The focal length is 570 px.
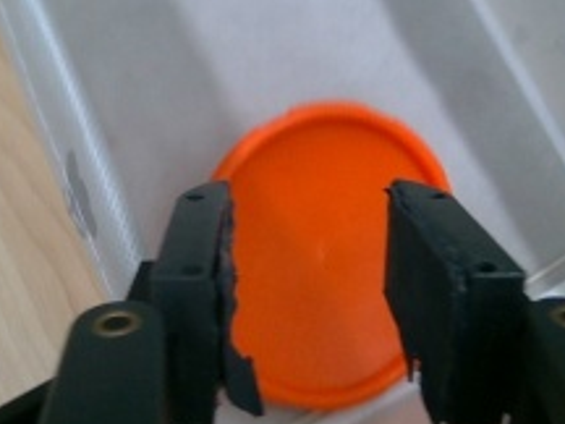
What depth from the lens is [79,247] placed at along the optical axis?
11.35 inches

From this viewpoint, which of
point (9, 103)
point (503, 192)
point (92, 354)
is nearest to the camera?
point (92, 354)

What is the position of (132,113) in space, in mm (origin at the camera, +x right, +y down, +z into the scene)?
(-83, -54, 310)

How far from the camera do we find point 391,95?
0.34m

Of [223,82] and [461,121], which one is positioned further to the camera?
[461,121]

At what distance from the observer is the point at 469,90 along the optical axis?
356 mm

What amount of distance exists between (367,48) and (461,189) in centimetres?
10.3

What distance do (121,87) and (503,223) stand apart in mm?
235

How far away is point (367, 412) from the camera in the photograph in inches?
11.88

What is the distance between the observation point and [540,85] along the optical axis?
0.36 m

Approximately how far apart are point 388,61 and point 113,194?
0.937 ft

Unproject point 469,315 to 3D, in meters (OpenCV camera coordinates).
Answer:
(0.024, 0.013, 0.074)

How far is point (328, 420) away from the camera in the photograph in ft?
0.97

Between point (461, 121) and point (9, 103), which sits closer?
point (9, 103)

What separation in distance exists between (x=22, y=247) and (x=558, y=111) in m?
0.32

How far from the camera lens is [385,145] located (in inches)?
11.19

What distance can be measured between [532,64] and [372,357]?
21.4 cm

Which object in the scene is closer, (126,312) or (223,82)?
(126,312)

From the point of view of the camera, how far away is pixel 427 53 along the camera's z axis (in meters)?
0.35

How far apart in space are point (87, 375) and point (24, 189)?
0.26 metres

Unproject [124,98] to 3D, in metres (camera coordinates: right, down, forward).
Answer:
(-0.088, -0.063, 0.311)

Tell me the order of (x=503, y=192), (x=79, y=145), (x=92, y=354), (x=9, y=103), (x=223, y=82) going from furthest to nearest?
(x=503, y=192) > (x=223, y=82) > (x=9, y=103) > (x=79, y=145) > (x=92, y=354)

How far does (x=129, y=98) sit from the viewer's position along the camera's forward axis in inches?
12.25
